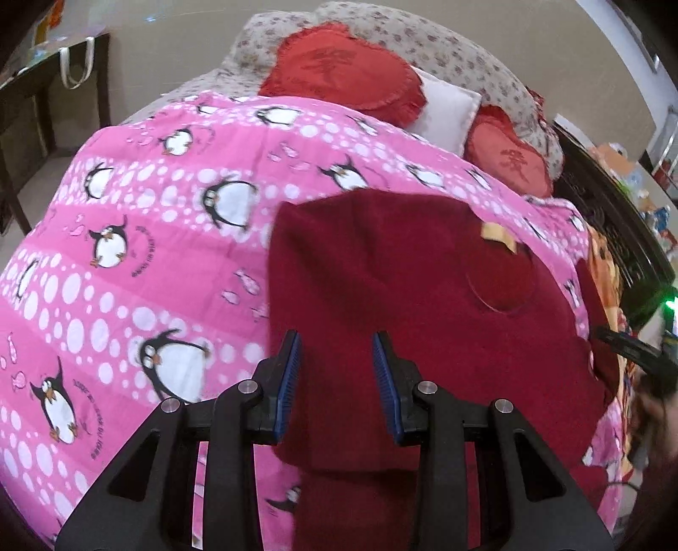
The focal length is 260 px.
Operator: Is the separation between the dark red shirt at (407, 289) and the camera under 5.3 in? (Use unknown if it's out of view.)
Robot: No.
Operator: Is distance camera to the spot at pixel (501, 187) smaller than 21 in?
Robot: Yes.
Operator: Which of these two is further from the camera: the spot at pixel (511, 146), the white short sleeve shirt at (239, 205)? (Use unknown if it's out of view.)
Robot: unknown
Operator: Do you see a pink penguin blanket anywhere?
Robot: Yes.
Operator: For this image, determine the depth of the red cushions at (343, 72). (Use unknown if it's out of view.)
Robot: Around 18.9 in.
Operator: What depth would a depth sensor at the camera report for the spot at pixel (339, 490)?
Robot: Around 4.5 in.
